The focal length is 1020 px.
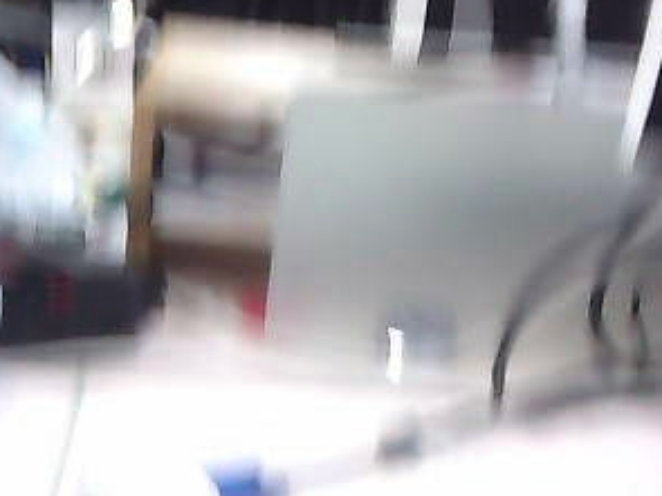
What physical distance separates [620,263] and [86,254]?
0.952 ft

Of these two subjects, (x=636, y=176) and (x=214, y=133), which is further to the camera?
(x=214, y=133)

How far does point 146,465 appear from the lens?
1.449 ft

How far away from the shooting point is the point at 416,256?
56.8 centimetres

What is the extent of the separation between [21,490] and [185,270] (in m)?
0.229

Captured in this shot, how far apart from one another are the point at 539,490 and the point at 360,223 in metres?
0.171

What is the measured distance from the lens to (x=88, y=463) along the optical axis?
426 mm

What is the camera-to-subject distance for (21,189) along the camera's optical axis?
58.3cm

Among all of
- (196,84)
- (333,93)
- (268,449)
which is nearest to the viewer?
(268,449)

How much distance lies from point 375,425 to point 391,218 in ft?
0.377

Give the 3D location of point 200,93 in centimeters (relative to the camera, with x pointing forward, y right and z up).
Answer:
(59.1, -7.5, 9.0)

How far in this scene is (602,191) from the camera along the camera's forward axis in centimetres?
55.3

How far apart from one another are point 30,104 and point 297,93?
0.200m

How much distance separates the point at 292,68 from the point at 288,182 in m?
0.136

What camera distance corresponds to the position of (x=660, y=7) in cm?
35.4

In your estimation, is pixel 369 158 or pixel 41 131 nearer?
pixel 369 158

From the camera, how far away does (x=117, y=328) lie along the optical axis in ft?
1.769

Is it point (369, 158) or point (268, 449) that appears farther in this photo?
point (369, 158)

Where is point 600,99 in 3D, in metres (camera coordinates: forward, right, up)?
(0.534, 0.134, 0.074)

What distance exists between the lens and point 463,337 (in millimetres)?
587

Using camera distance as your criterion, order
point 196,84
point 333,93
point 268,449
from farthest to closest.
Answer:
1. point 196,84
2. point 333,93
3. point 268,449

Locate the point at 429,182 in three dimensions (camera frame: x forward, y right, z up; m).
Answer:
(0.552, 0.052, 0.034)

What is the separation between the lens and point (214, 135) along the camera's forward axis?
0.598 metres
